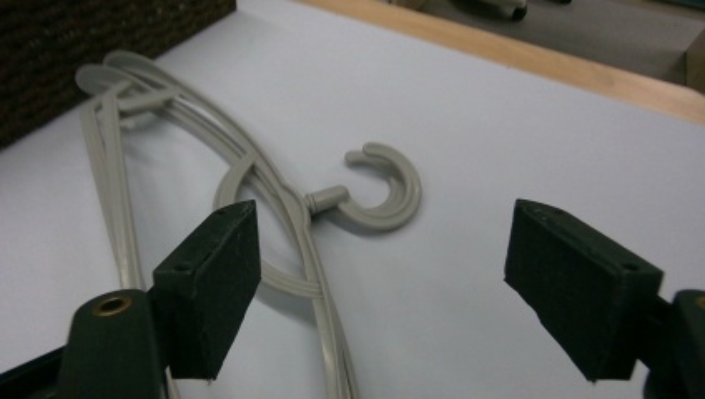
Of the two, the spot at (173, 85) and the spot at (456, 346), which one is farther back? the spot at (173, 85)
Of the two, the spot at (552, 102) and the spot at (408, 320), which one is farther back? the spot at (552, 102)
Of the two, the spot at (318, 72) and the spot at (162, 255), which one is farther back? the spot at (318, 72)
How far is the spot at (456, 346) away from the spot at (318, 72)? I'd say 26.6 centimetres.
